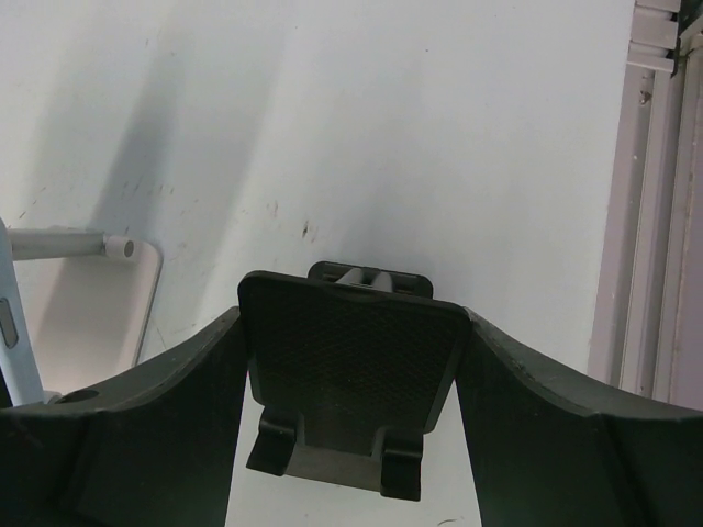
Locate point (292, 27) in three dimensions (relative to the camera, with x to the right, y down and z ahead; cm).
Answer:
(-4.1, -15.4, 27.5)

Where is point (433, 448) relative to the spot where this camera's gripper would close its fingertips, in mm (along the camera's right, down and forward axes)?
(42, 80, 78)

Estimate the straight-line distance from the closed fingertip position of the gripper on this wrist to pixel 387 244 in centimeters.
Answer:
10.6

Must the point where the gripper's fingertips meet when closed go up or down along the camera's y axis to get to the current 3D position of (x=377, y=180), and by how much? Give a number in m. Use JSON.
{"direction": "up", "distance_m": 0.068}

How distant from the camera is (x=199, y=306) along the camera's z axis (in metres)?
0.24

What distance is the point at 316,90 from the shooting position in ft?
0.88

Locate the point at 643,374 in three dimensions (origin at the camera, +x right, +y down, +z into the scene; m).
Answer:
(0.178, 0.067, 0.264)

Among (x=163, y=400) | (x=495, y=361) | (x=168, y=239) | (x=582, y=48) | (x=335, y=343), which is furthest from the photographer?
(x=582, y=48)

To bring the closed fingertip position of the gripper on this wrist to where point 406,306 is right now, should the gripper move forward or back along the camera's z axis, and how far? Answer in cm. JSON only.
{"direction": "back", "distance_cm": 2.6}

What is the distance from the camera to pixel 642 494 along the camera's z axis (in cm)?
5.2

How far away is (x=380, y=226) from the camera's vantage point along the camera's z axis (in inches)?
9.89

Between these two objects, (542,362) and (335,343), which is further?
(335,343)

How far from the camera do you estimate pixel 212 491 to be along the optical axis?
101 mm

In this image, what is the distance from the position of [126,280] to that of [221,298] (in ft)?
0.18

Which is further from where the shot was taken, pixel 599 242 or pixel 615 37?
pixel 615 37

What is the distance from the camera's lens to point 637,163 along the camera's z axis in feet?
0.94

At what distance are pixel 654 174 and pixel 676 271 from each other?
0.218 feet

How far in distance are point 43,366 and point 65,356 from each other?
0.01 metres

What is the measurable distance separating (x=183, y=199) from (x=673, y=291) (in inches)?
12.39

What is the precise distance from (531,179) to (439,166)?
0.06 metres

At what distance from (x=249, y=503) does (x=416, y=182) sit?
0.20 m

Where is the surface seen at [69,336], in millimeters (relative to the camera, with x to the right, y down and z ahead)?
(-159, 39, 236)

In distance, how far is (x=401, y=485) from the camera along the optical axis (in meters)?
0.17

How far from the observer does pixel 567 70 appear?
10.64 inches

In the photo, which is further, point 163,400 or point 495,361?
point 495,361

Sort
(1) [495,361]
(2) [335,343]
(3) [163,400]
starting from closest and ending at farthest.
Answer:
(3) [163,400]
(1) [495,361]
(2) [335,343]

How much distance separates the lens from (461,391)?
5.06 inches
